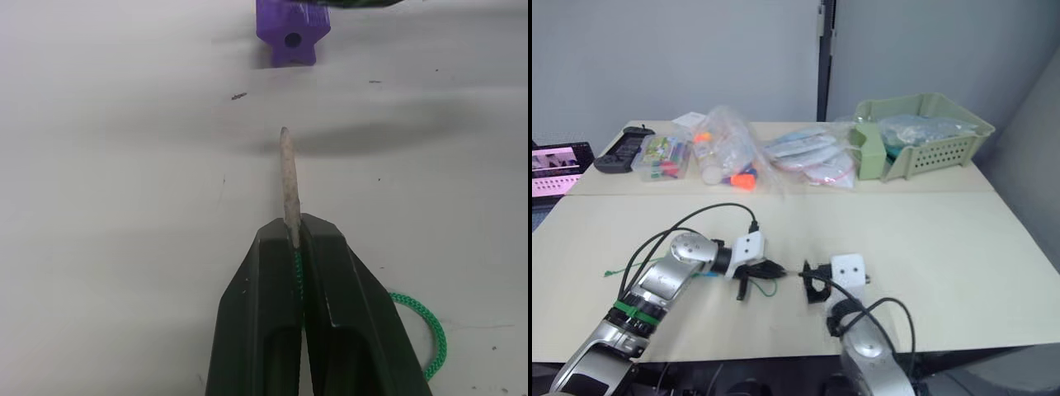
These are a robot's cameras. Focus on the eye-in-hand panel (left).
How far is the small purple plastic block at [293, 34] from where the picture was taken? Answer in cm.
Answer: 15.1 cm
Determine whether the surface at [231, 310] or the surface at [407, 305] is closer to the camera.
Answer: the surface at [231, 310]
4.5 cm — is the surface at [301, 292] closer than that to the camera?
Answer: no
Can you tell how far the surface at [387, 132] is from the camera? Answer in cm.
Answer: 14.2 cm
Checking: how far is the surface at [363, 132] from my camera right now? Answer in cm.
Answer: 14.3 cm
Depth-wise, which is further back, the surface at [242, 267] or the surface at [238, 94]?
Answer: the surface at [238, 94]
